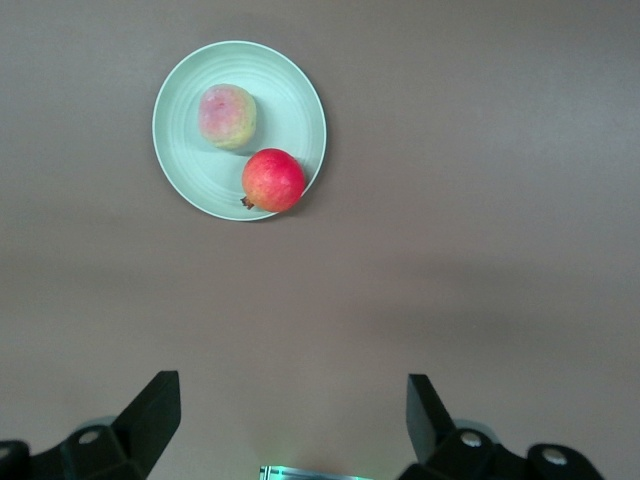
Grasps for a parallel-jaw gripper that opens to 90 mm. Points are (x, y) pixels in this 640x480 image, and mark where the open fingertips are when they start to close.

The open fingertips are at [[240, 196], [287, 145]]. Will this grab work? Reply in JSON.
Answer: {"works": true}

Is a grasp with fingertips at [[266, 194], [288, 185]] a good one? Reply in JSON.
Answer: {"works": false, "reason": "too_narrow"}

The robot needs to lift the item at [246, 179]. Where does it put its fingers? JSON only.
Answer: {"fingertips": [[263, 145], [282, 215]]}

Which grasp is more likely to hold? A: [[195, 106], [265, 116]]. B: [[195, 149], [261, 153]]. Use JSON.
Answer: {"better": "A", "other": "slips"}

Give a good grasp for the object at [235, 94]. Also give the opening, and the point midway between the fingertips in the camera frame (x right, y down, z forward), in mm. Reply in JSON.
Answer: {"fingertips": [[216, 152], [243, 83]], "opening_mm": 90, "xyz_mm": [-115, -153, 480]}

